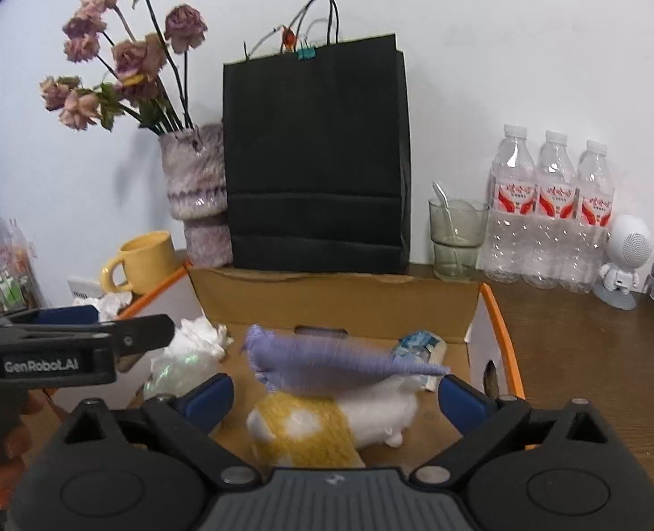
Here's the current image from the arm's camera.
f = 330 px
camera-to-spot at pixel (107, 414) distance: 6.6 centimetres
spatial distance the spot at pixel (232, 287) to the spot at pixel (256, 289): 3.1 centimetres
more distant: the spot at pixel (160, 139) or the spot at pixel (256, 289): The spot at pixel (160, 139)
